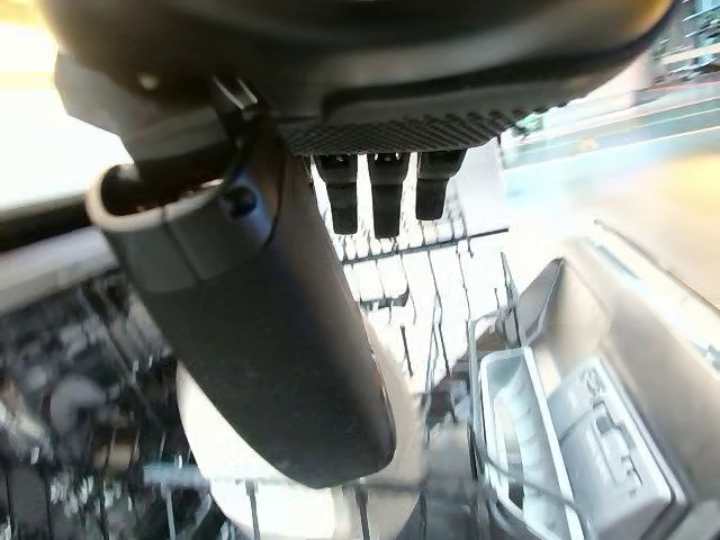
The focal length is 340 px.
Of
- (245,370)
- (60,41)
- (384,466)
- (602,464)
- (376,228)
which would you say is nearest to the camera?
(60,41)

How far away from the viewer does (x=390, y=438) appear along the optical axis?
0.309ft

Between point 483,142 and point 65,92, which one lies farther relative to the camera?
point 483,142

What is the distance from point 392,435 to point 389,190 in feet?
0.324

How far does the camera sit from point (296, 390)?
67 millimetres

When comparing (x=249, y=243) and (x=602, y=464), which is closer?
(x=249, y=243)

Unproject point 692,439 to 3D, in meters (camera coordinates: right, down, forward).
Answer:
(0.210, 0.100, 0.212)

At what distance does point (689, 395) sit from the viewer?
23.2cm

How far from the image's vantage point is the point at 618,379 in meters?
0.288

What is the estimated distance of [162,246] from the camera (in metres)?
0.047

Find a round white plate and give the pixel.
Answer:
(403,429)

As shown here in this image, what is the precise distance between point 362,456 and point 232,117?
0.080 meters

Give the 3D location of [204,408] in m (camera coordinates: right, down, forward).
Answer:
(-0.083, 0.069, 0.183)

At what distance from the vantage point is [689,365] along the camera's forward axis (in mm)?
247

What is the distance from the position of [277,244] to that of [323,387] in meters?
0.032

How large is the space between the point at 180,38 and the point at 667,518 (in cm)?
30.5

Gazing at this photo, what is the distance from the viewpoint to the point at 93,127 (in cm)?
4.7

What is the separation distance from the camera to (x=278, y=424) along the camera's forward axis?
0.236 ft
